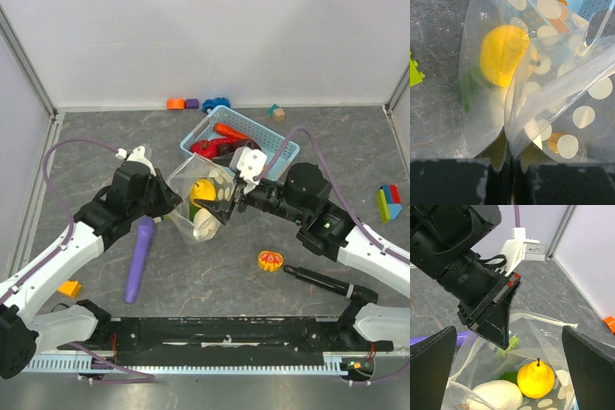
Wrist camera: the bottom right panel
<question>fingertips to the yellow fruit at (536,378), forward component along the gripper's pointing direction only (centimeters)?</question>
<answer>3.9</answer>
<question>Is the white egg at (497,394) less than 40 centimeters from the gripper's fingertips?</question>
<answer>yes</answer>
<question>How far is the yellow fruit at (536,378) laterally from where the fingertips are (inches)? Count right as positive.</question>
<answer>2.0</answer>
